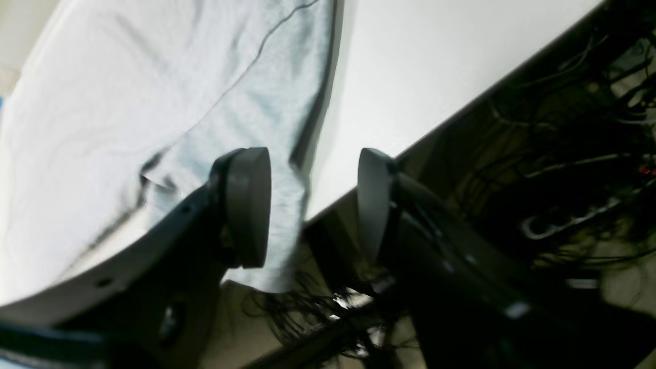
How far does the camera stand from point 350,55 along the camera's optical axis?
19.2cm

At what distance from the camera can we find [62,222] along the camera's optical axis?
33.7cm

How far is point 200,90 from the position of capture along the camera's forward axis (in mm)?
259

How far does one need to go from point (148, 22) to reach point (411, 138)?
1.175 feet

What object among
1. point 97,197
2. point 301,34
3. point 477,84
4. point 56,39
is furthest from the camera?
point 56,39

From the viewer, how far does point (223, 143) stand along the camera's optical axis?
9.09 inches

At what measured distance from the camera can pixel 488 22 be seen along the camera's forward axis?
0.155 metres

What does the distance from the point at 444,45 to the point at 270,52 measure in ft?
0.435

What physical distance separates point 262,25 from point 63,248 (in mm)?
341

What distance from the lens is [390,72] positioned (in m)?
0.176

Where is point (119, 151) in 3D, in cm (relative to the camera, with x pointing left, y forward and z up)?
(22.9, 30.6, 3.7)

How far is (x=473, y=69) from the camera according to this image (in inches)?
6.07

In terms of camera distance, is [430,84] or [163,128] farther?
[163,128]

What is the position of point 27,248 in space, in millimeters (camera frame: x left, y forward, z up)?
(408, 373, -86)

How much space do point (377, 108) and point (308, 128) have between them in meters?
0.049

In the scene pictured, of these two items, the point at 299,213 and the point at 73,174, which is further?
the point at 73,174

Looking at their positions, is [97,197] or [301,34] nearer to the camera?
[301,34]

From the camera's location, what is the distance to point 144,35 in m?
0.332

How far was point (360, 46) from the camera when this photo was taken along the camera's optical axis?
0.624 ft

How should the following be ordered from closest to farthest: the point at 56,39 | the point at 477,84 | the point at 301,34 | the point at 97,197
the point at 477,84 → the point at 301,34 → the point at 97,197 → the point at 56,39

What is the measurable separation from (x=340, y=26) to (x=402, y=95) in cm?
7.6

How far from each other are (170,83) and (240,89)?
0.103m

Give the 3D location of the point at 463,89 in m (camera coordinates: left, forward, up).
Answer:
(-0.074, 0.154, 0.052)
